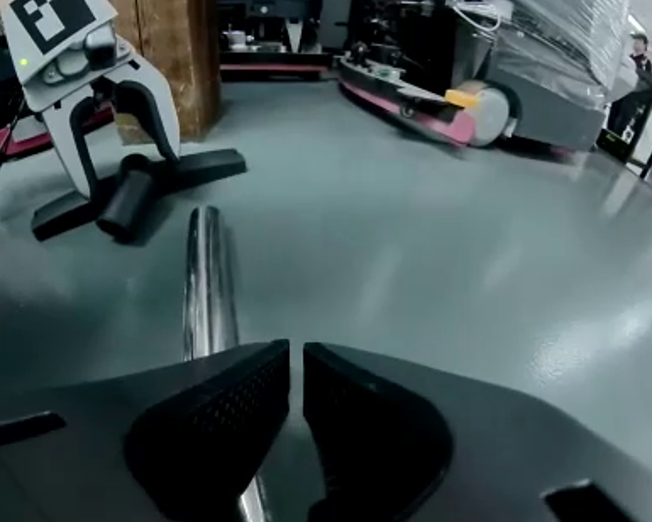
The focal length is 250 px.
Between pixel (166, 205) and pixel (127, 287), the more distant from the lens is pixel (166, 205).
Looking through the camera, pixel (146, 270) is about 7.5 in away.
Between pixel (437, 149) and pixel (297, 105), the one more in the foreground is pixel (437, 149).
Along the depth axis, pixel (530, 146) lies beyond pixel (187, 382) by 20.7 in.
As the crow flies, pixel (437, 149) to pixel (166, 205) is 18.6 in.
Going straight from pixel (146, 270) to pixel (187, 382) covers 6.6 in.
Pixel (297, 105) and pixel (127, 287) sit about 21.6 in from each other.
